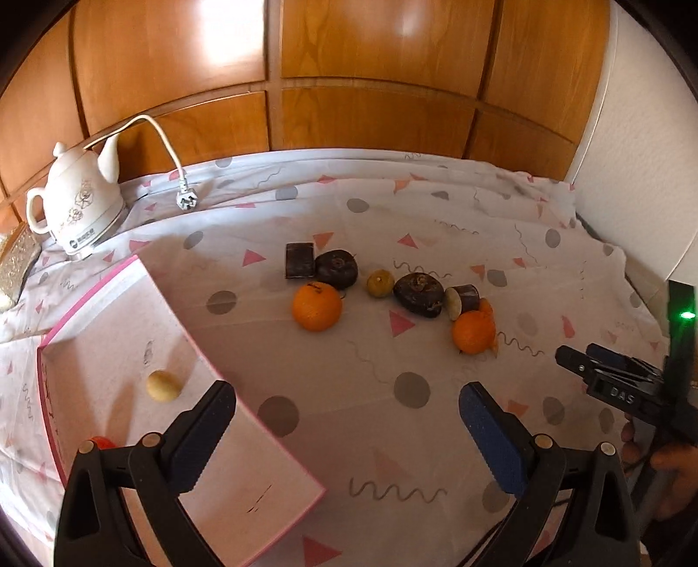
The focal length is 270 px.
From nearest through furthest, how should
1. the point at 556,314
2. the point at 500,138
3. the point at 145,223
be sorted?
the point at 556,314, the point at 145,223, the point at 500,138

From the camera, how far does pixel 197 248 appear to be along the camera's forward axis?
27.1cm

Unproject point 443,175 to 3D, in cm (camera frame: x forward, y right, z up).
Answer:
(42.3, 17.6, 23.2)

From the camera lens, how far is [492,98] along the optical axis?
1.140ft

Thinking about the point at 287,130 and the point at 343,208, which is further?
the point at 287,130

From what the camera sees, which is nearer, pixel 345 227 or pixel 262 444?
pixel 262 444

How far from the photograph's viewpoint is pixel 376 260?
0.28 meters

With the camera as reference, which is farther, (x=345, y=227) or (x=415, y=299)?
(x=345, y=227)

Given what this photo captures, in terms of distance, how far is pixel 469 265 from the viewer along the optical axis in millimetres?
293

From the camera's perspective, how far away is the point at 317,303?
0.20 meters

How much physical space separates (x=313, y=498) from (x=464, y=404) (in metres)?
0.12

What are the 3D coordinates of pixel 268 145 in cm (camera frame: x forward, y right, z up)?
(38.9, -13.4, 27.2)

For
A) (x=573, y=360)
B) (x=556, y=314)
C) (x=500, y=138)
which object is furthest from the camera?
(x=500, y=138)

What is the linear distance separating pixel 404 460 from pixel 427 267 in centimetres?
20.1

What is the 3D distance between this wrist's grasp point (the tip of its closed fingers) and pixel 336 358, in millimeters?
78

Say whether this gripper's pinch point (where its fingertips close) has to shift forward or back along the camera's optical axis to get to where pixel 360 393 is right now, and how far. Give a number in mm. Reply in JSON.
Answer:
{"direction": "forward", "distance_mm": 60}

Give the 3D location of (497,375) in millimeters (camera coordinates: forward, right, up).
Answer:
(205, 135, -64)

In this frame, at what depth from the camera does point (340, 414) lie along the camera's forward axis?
17.9 centimetres

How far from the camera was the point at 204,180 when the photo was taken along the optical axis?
1.234ft

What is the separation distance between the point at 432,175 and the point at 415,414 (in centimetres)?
40.4

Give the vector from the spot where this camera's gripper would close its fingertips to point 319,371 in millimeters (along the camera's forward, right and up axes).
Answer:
(68, -20, -17)

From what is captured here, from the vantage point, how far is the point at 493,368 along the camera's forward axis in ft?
0.69

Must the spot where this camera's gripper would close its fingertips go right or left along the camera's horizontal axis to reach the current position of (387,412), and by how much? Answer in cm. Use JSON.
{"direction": "right", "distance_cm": 3.0}

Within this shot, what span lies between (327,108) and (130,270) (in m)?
0.38

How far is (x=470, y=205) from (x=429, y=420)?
0.33 m

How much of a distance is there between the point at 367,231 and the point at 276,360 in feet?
0.62

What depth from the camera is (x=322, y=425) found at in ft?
0.56
